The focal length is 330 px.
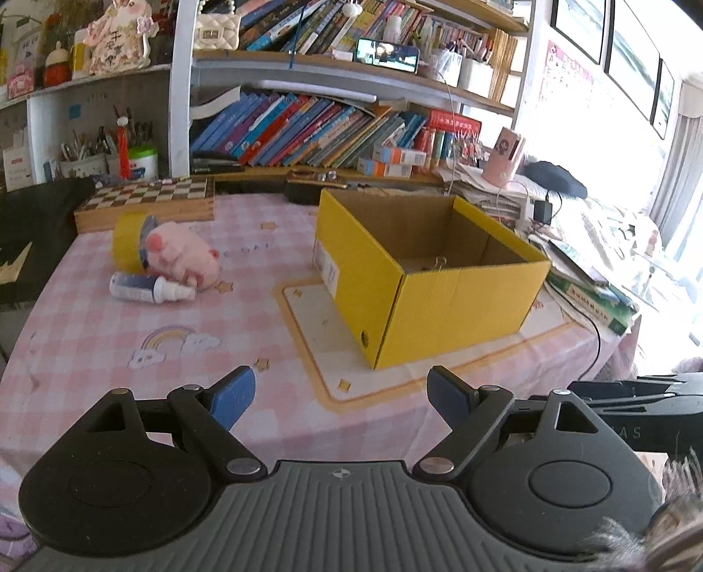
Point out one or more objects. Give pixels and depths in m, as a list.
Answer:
- bench [88,326]: 0.310 m
- pink plush pig [182,258]: 0.365 m
- yellow box [444,304]: 0.306 m
- small spray bottle [150,288]: 0.345 m

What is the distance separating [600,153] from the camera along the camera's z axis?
1415 mm

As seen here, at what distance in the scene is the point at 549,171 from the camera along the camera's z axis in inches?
46.72

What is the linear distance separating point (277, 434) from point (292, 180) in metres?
0.54

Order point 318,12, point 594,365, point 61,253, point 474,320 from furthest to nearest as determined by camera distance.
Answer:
point 318,12 → point 594,365 → point 61,253 → point 474,320

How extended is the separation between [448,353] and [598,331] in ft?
1.11

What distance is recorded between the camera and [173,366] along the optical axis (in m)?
0.29

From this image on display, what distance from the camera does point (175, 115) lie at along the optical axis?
548 millimetres

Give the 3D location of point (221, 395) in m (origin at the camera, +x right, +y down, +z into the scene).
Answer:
(-0.040, 0.035, 0.103)

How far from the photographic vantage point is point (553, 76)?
3.439 ft

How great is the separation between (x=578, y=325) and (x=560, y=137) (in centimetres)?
138.4

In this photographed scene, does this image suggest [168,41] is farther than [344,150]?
No

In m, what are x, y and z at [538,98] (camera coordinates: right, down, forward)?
(0.916, -0.892, 1.107)

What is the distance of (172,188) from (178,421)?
618 mm

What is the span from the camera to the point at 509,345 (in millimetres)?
394

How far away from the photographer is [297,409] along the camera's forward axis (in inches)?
11.10

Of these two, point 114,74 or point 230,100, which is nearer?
point 114,74

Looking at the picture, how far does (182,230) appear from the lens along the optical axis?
38.4 centimetres
